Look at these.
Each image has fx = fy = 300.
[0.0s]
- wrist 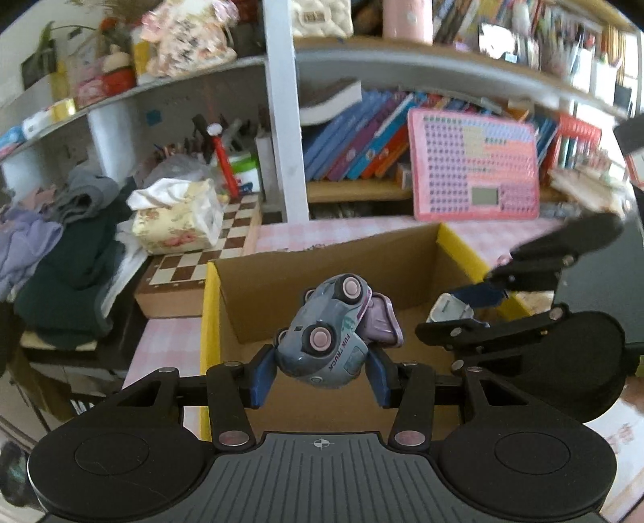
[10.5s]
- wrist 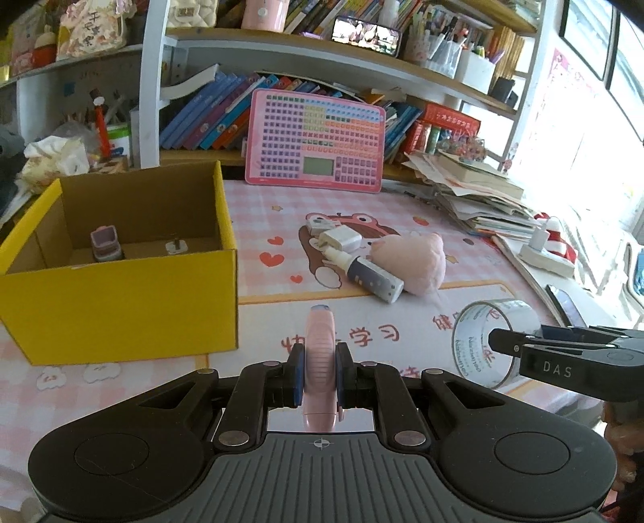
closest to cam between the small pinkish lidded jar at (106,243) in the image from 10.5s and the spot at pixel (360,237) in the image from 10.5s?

The small pinkish lidded jar at (106,243) in the image from 10.5s

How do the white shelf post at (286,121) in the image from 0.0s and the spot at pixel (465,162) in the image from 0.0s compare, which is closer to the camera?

The white shelf post at (286,121) in the image from 0.0s

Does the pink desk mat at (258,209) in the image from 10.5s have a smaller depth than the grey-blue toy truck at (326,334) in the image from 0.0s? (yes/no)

No

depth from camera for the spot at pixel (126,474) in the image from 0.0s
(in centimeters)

4.1 cm

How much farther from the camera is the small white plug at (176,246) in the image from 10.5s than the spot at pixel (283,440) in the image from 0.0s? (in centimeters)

27.6 cm

